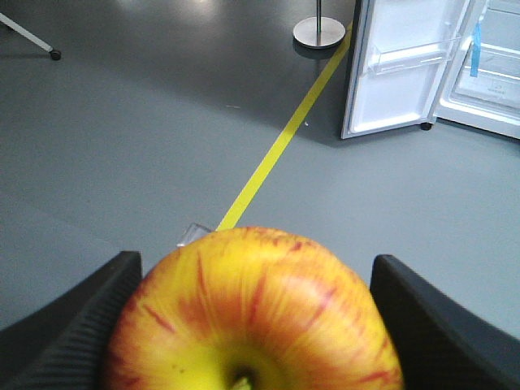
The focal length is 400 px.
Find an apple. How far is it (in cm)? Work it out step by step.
Pixel: (249, 308)
Opposite edges: (123, 308), (375, 308)
Apparent size = 375 − 123 = 252 px
Actual size ≈ 6.0 cm
Distance from the camera = focal length × actual size / apparent size = 400 × 6.0 / 252 = 9.5 cm
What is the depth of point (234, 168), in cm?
160.6
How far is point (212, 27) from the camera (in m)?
2.280
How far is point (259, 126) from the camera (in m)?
1.745
